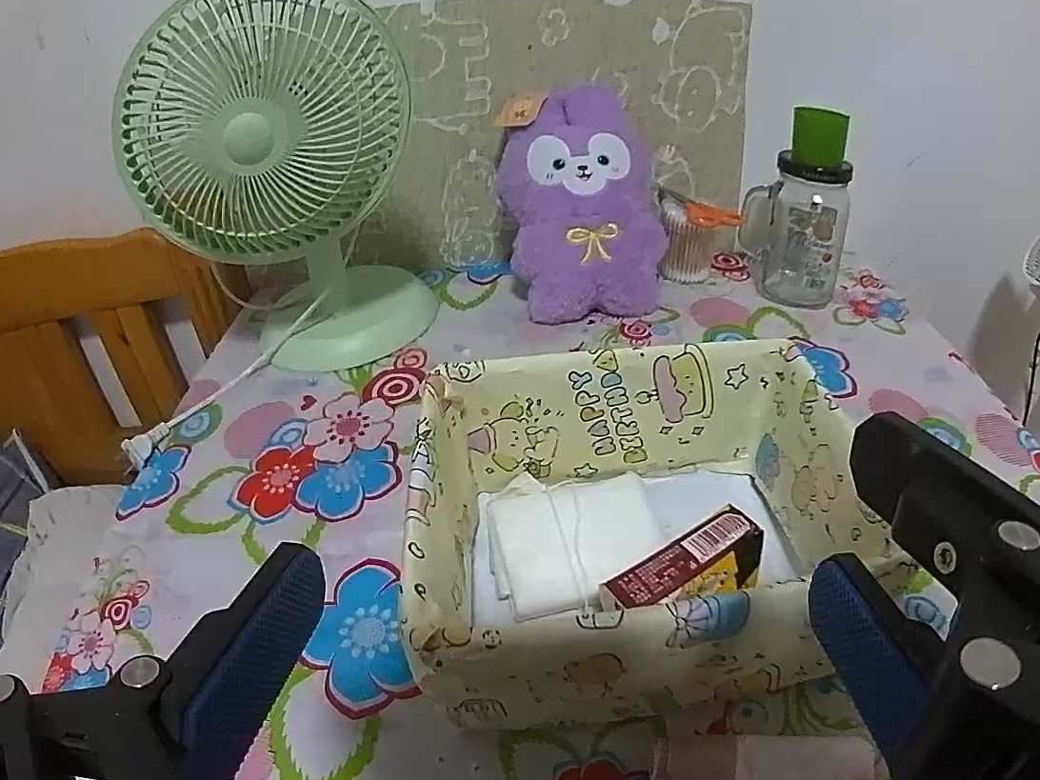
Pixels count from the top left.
Packing a shelf left to right in the order shown in the photo, does the purple plush toy go in before or after the green desk fan?
after
Suppose a robot must pull the rolled beige cloth seen at (755, 757), not push it, so it lines up with the image centre. Which side of the rolled beige cloth seen at (755, 757) should the gripper hold, left or right?
left
If a laser pointer's dot moved from the purple plush toy to the green desk fan on a screen displaying this picture, would it travel left or right?
left
Suppose the green desk fan and the purple plush toy were shifted, keeping their distances from the camera, so it looked straight through both. Which would be at the back, the green desk fan or the purple plush toy?
the purple plush toy
If you swept your gaze across the photo from one side edge to the other, which edge, right or left, should you start from to reach the rolled beige cloth seen at (755, 757) as early as possible?
right
